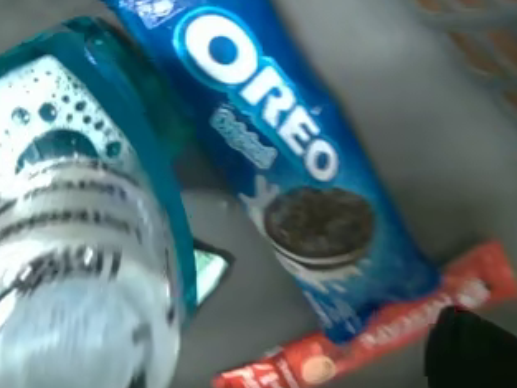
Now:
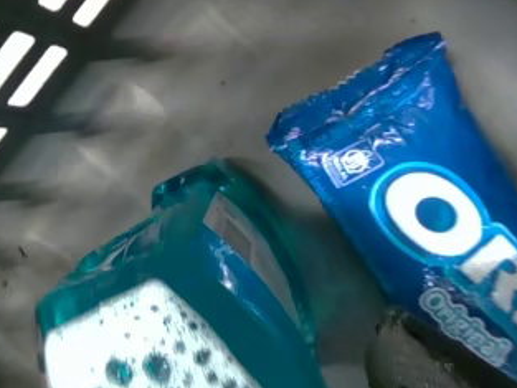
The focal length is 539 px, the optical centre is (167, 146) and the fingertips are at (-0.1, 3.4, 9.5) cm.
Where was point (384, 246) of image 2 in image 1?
[184, 77]
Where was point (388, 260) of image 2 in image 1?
[187, 88]
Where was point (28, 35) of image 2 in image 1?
out of view
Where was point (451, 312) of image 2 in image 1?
[233, 129]
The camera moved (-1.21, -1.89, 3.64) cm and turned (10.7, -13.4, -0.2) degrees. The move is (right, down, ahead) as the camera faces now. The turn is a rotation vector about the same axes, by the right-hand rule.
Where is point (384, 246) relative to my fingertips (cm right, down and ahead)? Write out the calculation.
Match in image 1: (184, 77)
Lens distortion: small
With the camera's turn undone = (184, 77) rotated by (-10.7, 13.4, 0.2) degrees = (313, 178)
Parallax in x = 313 - 384 = -71 px
Pixels from centre = 313 - 167 = 146 px
Depth = (focal length · move right - pixels from centre · move ahead) / parallax = (539 · (-1.21) - 146 · 3.64) / (-71) = (-652.19 - 531.44) / (-71) = -1183.63 / (-71) = 16.7 cm
Right of the camera = (x - centre x) · depth / focal length = (384 - 167) · 16.7 / 539 = 6.7 cm
Down from the camera = (y - centre y) · depth / focal length = (246 - 146) · 16.7 / 539 = 3.1 cm
Offset = (right, down, depth) - fingertips = (6.7, 3.1, 16.7) - (-0.1, 3.4, 9.5) = (6.8, -0.3, 7.2) cm
If I closed now, would that point be between the fingertips? no
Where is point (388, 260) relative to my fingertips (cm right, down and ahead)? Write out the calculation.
Match in image 1: (187, 88)
Lens distortion: small
With the camera's turn undone = (187, 88) rotated by (-10.7, 13.4, 0.2) degrees = (317, 189)
Parallax in x = 317 - 388 = -71 px
Pixels from centre = 317 - 167 = 150 px
Depth = (focal length · move right - pixels from centre · move ahead) / parallax = (539 · (-1.21) - 150 · 3.64) / (-71) = (-652.19 - 546) / (-71) = -1198.19 / (-71) = 16.9 cm
Right of the camera = (x - centre x) · depth / focal length = (388 - 167) · 16.9 / 539 = 6.9 cm
Down from the camera = (y - centre y) · depth / focal length = (260 - 146) · 16.9 / 539 = 3.6 cm
Offset = (right, down, depth) - fingertips = (6.9, 3.6, 16.9) - (-0.1, 3.4, 9.5) = (7.0, 0.2, 7.4) cm
If I closed now, would that point be between the fingertips? no
